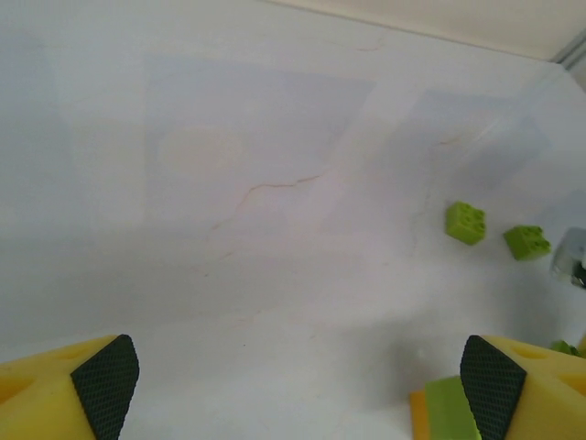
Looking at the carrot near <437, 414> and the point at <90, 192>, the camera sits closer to the carrot near <437, 414>.
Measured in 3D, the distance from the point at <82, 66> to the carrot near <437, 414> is 37.6 cm.
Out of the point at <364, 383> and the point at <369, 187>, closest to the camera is the point at <364, 383>.
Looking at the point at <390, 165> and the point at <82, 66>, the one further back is the point at <390, 165>.
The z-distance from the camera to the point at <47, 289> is 21.4 cm.
